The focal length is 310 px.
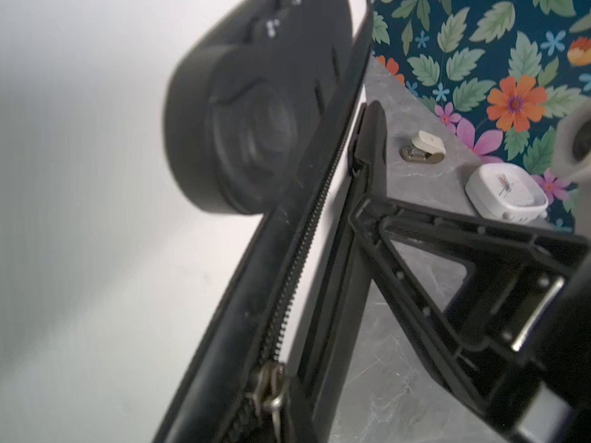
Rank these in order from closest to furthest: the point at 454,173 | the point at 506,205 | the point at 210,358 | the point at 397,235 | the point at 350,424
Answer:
the point at 210,358 → the point at 397,235 → the point at 350,424 → the point at 506,205 → the point at 454,173

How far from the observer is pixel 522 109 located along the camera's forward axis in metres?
0.503

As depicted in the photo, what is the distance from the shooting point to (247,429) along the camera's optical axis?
0.237 ft

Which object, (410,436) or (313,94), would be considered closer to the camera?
(313,94)

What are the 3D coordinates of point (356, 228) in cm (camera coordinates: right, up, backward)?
(2.5, -0.3, -12.8)

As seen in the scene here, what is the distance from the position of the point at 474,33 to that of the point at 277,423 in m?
0.635

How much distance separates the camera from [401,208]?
129 millimetres

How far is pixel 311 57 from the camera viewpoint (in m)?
0.087

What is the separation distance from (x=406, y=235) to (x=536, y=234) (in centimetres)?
4.3

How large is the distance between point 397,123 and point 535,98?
0.204 m

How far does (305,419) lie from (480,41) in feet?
2.055

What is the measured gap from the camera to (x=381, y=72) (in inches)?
24.76

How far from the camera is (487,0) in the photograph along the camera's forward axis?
484mm

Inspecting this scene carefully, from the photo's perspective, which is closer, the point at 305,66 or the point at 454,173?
the point at 305,66

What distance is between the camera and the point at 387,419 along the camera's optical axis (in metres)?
0.329

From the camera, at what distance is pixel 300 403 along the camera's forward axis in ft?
0.255

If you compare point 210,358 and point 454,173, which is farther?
point 454,173

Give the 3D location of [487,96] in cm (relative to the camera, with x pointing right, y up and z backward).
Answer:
(33.2, 20.3, -53.4)

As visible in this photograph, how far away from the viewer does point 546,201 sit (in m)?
0.463

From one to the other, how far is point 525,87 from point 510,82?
2.4cm

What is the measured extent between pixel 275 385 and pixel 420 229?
0.269ft

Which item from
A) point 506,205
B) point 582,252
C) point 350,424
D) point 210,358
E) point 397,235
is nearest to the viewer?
point 210,358

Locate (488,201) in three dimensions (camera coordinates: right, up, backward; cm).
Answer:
(28.7, 2.7, -46.1)
